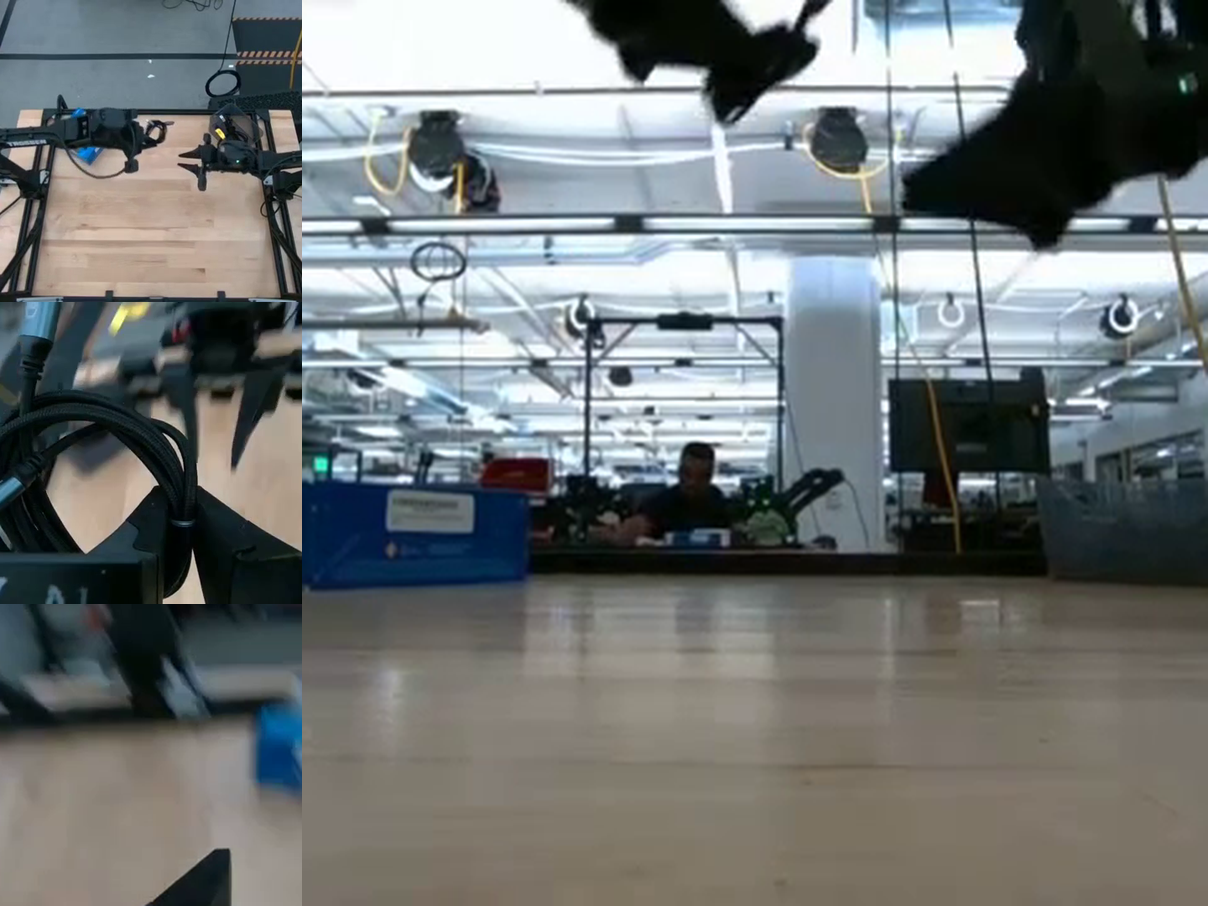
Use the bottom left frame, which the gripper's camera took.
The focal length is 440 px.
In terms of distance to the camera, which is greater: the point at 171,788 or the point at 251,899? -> That's the point at 171,788.
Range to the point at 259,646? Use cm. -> 324.2 centimeters or so.
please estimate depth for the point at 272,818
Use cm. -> Estimated at 42.0 centimeters.
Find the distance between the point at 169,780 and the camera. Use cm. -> It's roughly 49.8 centimeters from the lens.
